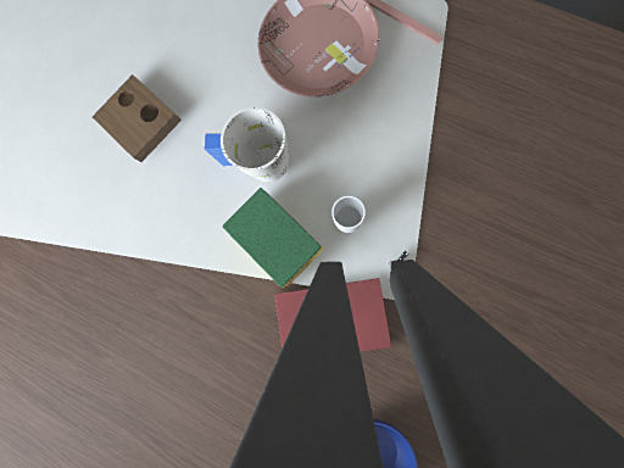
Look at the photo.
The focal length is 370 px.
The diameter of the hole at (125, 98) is 2.0 cm.
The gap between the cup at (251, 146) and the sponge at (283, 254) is 1.1 cm.
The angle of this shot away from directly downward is 9 degrees.
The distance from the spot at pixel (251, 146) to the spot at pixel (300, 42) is 14.3 cm.
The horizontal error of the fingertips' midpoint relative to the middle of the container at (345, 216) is 6.4 cm.
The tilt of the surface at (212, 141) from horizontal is 1 degree.
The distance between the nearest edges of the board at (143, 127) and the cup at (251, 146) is 9.8 cm.
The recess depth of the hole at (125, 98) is 0.7 cm.
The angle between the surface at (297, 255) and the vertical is 90 degrees.
